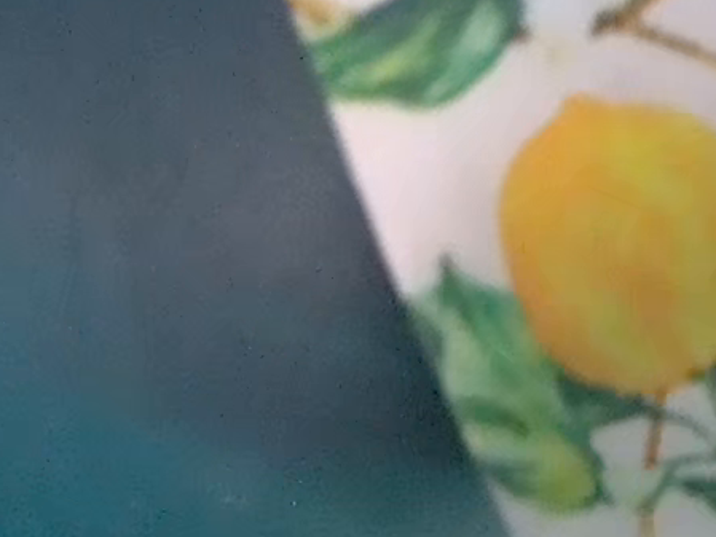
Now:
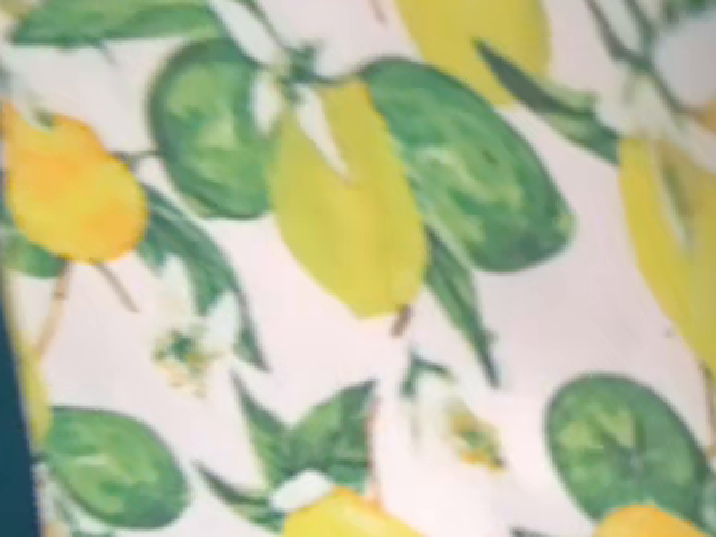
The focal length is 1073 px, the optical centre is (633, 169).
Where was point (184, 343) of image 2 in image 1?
out of view
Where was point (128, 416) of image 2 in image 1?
out of view
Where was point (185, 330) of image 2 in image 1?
out of view
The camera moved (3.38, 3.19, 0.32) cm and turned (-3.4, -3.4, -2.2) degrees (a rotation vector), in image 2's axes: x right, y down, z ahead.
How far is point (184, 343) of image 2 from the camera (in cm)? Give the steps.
Same point in image 1: out of view, so can't triangulate
Depth ≈ 13.6 cm
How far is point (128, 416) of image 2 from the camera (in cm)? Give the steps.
Same point in image 1: out of view, so can't triangulate
Depth ≈ 14.8 cm
